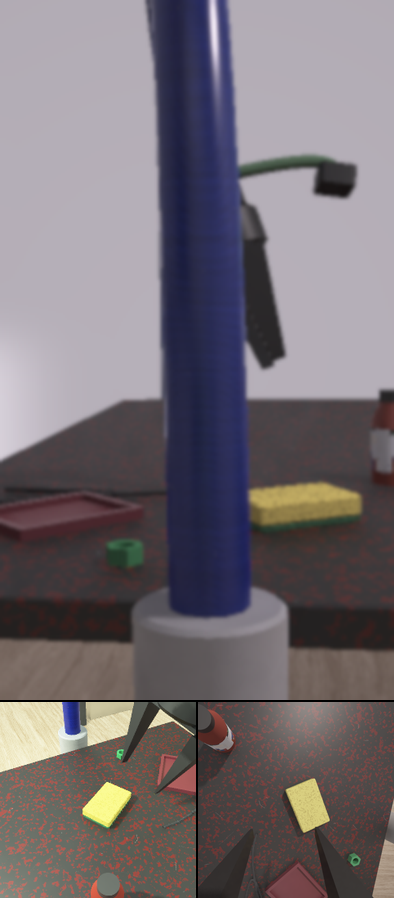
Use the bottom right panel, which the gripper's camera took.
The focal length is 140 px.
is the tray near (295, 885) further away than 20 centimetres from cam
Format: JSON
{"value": true}
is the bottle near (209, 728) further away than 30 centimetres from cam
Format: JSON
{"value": false}
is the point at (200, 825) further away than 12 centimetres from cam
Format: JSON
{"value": true}
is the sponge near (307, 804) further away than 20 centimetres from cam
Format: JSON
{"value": true}
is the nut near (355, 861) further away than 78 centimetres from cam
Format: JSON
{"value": false}
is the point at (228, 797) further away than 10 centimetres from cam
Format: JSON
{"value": true}
